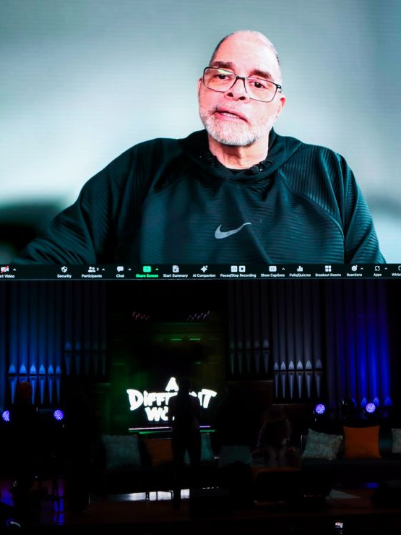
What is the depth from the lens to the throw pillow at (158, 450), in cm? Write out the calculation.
Opposite edges: (156, 438), (156, 467)
Physical size parallel to the image plane ≈ 29.7 cm
Size in the image = 467 - 438 = 29 px
Focal length ≈ 790 px
Distance = focal length × physical size / size in the image = 790 × 29.7 / 29 = 809.1 cm
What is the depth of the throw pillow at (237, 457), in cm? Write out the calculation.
Opposite edges: (218, 456), (252, 454)
Physical size parallel to the image plane ≈ 34.0 cm
Size in the image = √((252 - 218)² + (456 - 454)²) = 34 px
Distance = focal length × physical size / size in the image = 790 × 34.0 / 34 = 790.0 cm
